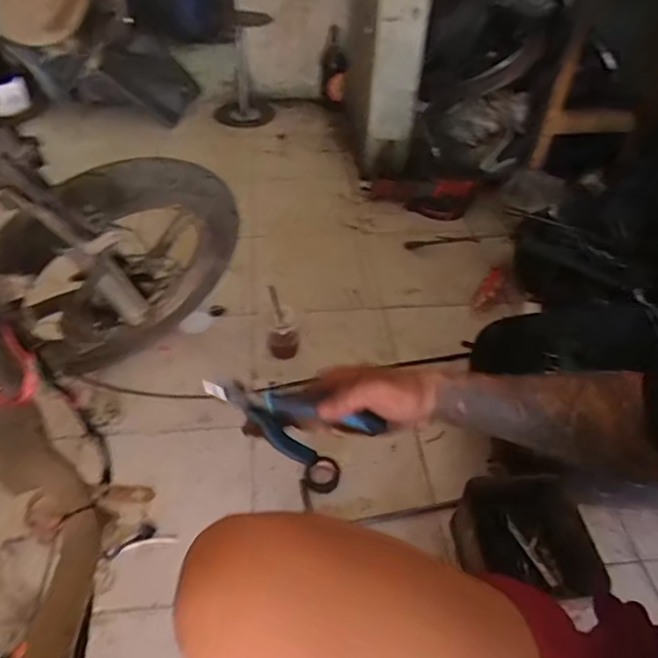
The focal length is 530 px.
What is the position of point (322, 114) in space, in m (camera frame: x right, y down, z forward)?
(-0.027, -0.886, 2.172)

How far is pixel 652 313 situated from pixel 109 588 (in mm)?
1197

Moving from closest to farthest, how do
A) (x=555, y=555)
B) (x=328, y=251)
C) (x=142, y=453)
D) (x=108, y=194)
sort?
(x=108, y=194)
(x=555, y=555)
(x=142, y=453)
(x=328, y=251)

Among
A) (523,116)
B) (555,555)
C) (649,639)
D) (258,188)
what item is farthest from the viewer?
(523,116)

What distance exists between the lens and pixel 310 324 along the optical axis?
120.3 centimetres

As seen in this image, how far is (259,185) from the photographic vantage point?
62.38 inches

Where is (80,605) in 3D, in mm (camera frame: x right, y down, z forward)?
(-258, 287, 544)

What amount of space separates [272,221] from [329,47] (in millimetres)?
977

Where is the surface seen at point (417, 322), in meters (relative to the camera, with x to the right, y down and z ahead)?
(0.215, -0.016, 1.278)

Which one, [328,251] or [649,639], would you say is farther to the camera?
[328,251]

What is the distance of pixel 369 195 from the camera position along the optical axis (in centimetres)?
168.8

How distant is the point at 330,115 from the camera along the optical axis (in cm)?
216.5

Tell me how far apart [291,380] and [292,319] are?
183 mm

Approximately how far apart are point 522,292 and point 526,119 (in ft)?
3.512

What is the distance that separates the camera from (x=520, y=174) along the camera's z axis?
68.01 inches

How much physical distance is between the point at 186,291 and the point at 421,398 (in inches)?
30.89

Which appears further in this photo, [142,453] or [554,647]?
[142,453]

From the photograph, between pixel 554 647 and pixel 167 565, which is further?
pixel 167 565

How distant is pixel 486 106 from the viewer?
1805 millimetres

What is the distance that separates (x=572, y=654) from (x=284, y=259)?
1121 mm

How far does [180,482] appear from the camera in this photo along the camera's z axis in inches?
36.00

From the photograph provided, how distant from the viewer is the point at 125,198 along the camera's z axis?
2.384ft

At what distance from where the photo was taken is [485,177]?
1.742 meters
